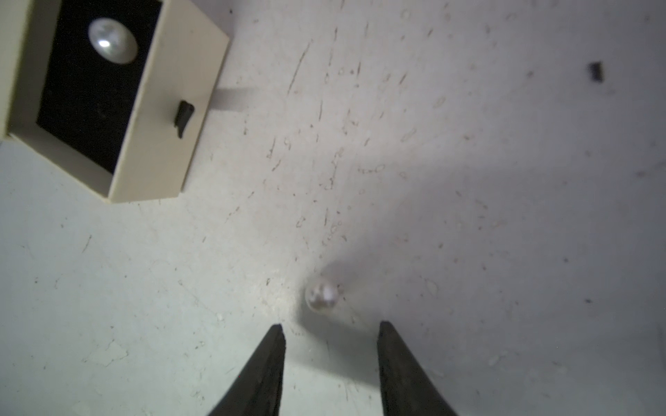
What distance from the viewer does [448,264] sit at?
9.0cm

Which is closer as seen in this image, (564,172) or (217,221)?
(564,172)

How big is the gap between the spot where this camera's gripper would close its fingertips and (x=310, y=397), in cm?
3.8

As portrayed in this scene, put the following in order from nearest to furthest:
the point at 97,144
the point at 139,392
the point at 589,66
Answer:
1. the point at 589,66
2. the point at 97,144
3. the point at 139,392

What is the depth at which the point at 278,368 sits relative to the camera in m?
0.09

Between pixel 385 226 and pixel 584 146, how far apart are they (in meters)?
0.07

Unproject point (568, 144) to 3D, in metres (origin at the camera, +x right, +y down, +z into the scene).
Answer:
(0.080, -0.019, 0.078)

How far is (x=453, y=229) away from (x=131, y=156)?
125 mm

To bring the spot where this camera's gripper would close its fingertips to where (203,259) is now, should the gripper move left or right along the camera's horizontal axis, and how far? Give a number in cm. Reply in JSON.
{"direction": "left", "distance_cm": 6.5}

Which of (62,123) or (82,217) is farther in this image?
(82,217)

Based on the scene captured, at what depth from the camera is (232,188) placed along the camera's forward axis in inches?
4.38

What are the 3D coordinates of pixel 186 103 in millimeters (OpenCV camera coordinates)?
(-57, -38, 94)

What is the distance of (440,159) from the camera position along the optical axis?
0.09 meters

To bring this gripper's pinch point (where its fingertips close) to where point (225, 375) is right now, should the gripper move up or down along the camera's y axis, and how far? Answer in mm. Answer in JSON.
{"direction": "down", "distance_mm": 32}

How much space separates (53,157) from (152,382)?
0.396 ft

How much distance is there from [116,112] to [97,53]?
2.4cm

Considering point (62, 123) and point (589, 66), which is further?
point (62, 123)

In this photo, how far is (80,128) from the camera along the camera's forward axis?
0.10 m

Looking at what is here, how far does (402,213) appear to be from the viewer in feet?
0.31

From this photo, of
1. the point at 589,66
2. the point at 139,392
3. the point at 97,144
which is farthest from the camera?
the point at 139,392

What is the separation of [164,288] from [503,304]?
16.0cm

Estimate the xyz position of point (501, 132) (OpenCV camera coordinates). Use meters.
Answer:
(0.061, -0.024, 0.082)

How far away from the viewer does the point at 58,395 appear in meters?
0.16

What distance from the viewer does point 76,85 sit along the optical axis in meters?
0.10

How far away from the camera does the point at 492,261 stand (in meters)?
0.09

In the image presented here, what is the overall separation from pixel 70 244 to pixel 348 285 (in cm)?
17.4

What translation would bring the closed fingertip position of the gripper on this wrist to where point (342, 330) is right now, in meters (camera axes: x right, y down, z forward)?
(0.005, 0.001, 0.008)
